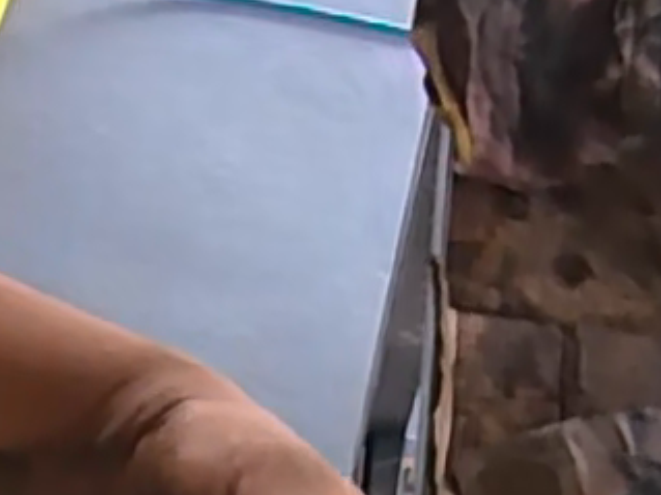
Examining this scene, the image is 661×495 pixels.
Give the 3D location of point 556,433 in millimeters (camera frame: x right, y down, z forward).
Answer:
(107, 88, 613)

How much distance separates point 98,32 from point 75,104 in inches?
4.07

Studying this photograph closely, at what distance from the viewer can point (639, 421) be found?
2.029ft

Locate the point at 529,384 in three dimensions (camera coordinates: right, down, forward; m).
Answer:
(0.097, 0.067, 0.633)

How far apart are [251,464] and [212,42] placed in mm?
1355

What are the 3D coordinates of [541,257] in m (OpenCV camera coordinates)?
(0.109, 0.005, 0.671)

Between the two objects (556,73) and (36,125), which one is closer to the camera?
(556,73)

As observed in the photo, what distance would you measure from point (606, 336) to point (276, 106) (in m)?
0.967

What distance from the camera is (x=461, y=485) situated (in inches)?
23.77

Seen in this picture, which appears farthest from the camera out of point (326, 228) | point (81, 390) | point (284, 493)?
point (326, 228)

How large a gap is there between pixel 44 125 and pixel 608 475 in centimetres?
113.1

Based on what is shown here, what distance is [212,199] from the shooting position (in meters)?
1.559

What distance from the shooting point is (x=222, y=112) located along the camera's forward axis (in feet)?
5.184

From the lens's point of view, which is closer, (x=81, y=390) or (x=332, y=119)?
(x=81, y=390)

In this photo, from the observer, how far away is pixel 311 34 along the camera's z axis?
1.649 m

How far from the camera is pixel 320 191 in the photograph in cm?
154.5

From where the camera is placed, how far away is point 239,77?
1596mm

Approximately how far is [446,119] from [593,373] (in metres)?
0.148

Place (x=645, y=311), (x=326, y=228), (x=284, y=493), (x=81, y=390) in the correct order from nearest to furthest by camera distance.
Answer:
1. (x=284, y=493)
2. (x=81, y=390)
3. (x=645, y=311)
4. (x=326, y=228)

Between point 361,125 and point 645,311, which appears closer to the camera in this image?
point 645,311

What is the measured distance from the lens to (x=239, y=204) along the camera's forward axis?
5.103ft

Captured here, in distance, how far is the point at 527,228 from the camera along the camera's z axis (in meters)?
0.678
